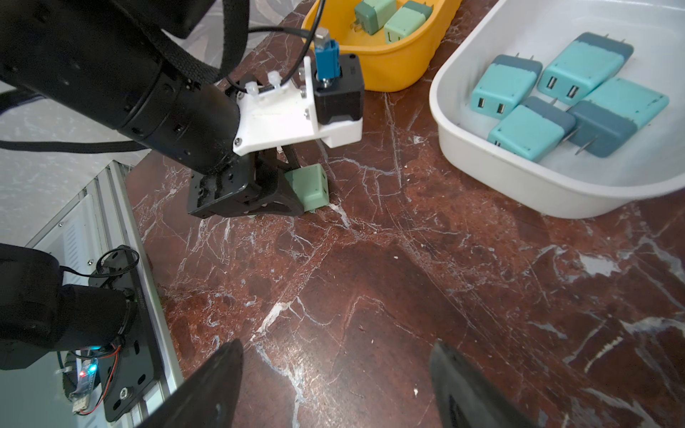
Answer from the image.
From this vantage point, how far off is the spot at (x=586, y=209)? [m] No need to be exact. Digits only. 0.16
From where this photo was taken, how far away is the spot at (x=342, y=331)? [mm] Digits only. 216
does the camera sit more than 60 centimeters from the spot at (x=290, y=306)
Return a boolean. false
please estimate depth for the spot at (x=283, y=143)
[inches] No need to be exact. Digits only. 6
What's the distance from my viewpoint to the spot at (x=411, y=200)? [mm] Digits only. 240
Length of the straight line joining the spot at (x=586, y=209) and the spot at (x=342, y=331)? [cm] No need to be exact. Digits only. 20
